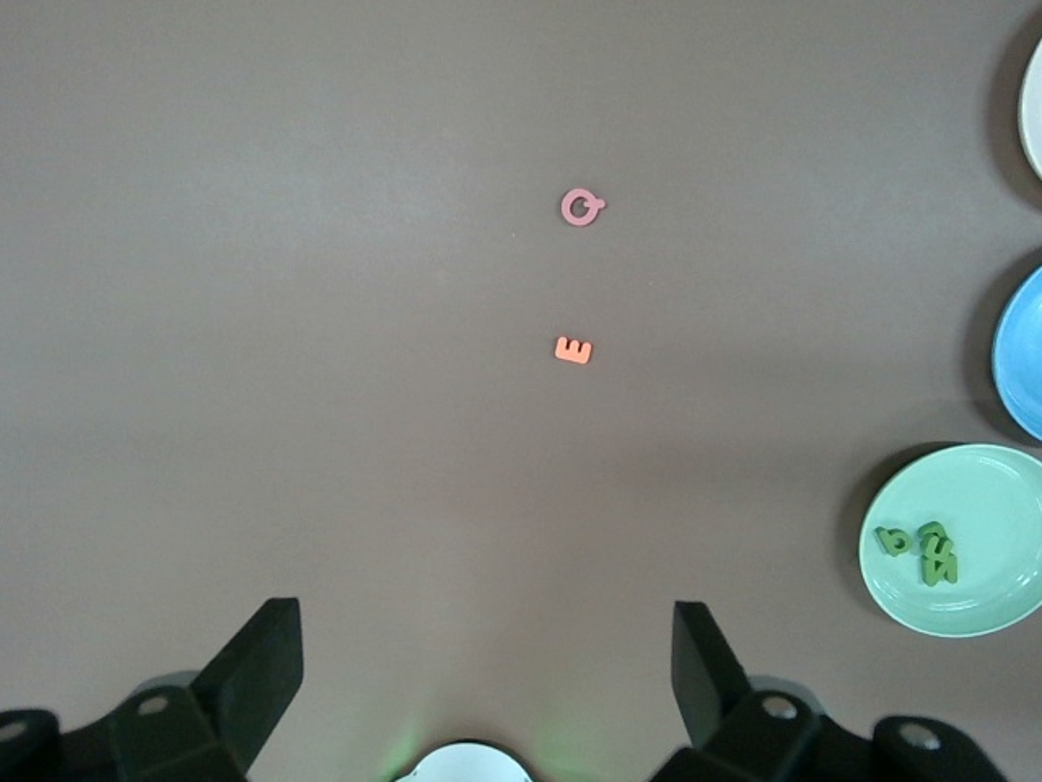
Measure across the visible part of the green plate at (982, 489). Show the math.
Actual size ≈ 19.0 cm
Edges: (950, 448), (950, 636)
Apparent size = 636 − 448 = 188 px
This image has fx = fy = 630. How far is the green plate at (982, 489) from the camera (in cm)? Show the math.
Distance from the camera = focal length × actual size ÷ apparent size = 630 × 19.0 ÷ 188 = 63.7 cm
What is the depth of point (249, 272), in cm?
61.1
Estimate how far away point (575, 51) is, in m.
0.555
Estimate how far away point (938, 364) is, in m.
0.592
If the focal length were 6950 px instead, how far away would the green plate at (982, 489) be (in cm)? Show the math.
Distance from the camera = focal length × actual size ÷ apparent size = 6950 × 19.0 ÷ 188 = 702.4 cm
